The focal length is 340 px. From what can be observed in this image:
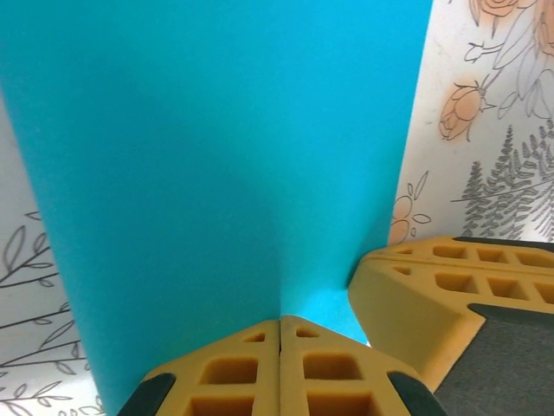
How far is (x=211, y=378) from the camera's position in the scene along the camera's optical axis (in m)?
0.071

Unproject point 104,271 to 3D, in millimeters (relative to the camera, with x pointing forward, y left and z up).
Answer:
(68, 34, -13)

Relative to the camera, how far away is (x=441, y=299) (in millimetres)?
85

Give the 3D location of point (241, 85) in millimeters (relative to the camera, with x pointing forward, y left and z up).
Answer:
(67, 6, 24)

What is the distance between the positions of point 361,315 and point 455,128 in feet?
0.221

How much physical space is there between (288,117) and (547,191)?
0.158 metres

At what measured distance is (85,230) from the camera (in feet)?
0.208

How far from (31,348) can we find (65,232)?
2.9cm

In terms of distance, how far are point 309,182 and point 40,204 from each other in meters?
0.057

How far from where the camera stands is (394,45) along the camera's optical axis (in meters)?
0.084

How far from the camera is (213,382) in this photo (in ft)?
0.236

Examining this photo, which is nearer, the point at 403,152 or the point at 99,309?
the point at 99,309

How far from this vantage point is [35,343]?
2.80 inches

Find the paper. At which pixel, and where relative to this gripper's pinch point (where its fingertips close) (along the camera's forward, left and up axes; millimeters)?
[216, 156], offset (-23, 13, 45)

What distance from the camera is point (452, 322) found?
0.080m

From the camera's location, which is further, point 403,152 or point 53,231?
point 403,152

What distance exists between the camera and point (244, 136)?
7.1 cm

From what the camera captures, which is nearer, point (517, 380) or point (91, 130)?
point (91, 130)
